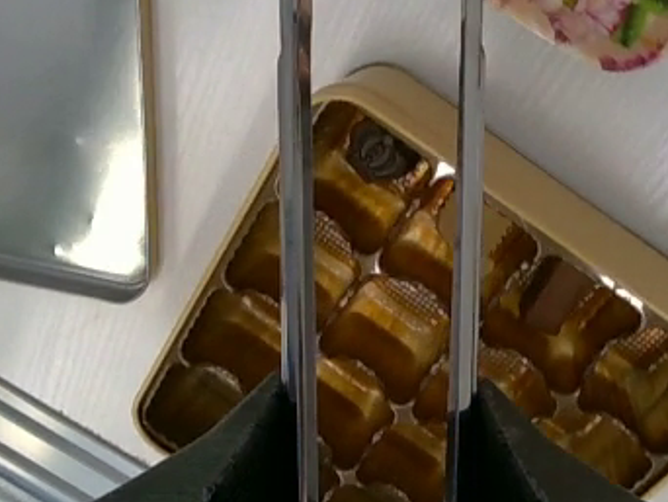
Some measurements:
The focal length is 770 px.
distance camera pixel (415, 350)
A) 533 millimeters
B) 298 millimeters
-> B) 298 millimeters
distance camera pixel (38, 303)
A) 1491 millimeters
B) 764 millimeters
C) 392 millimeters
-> C) 392 millimeters
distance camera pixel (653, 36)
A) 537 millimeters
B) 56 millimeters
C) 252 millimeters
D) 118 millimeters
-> C) 252 millimeters
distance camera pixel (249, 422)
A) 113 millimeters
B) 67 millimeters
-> A) 113 millimeters
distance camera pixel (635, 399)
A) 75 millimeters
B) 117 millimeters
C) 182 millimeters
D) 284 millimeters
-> D) 284 millimeters
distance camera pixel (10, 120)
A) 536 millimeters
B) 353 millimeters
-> B) 353 millimeters
